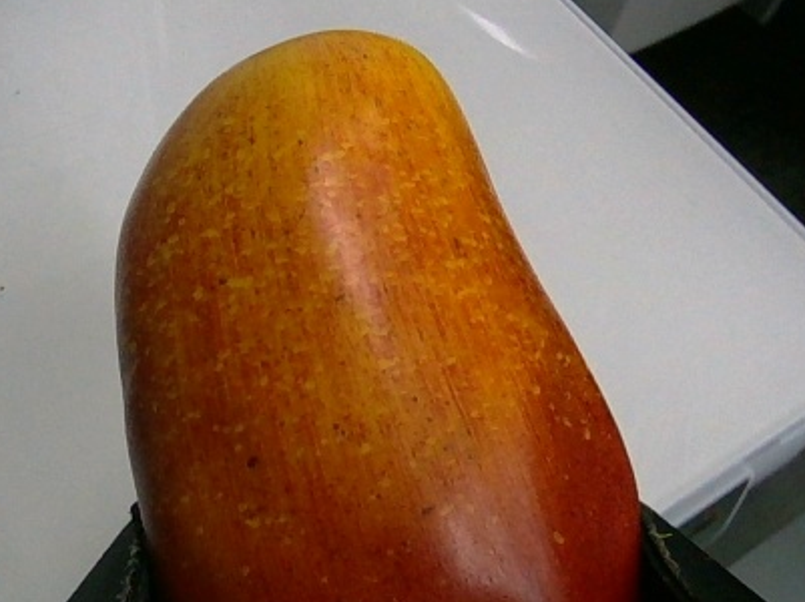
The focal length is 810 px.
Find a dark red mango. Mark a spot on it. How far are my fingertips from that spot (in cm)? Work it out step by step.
Where the fingertips would meet: at (387, 536), depth ≈ 10.0 cm
Dark red mango: at (378, 434), depth ≈ 7.5 cm
Forward = object depth - fingertip depth = 7.5 - 10.0 = -2.5 cm
Right of the fingertips ≈ -0.3 cm
Down from the fingertips ≈ -1.5 cm
Total distance = √(forward² + right² + down²) = √((-2.5)² + (-0.3)² + (-1.5)²) = 2.9 cm
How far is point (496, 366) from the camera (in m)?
0.08
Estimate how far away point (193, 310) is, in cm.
8.4
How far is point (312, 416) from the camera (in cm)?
7.7
